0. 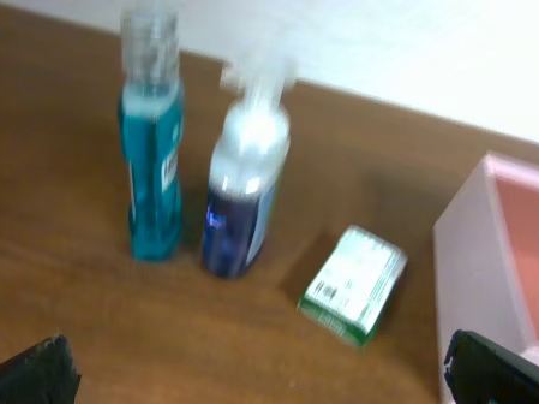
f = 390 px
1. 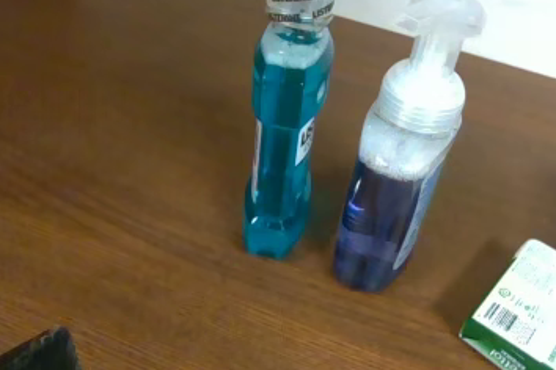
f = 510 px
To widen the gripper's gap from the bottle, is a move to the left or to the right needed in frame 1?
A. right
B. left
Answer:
B.
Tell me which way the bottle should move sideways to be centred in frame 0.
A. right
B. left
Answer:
A.
